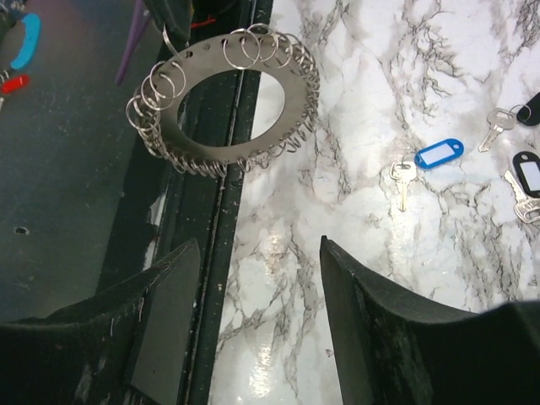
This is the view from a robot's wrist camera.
Compared with the fingertips, the metal key near column 402, row 170 sits off to the side by 14.0 centimeters to the right.
Compared with the fingertips, the blue-tagged key near column 432, row 156 sits off to the side by 16.8 centimeters to the right.
With respect to the gripper tips, the lateral displacement of the bare key near column 521, row 207 is 23.5 centimeters to the right.
Looking through the camera, the metal key near column 402, row 170 is about 33.7 centimeters away.
Only counting the approach direction, the bare key near column 521, row 207 is forward of the fingertip plane by 10.8 centimeters.
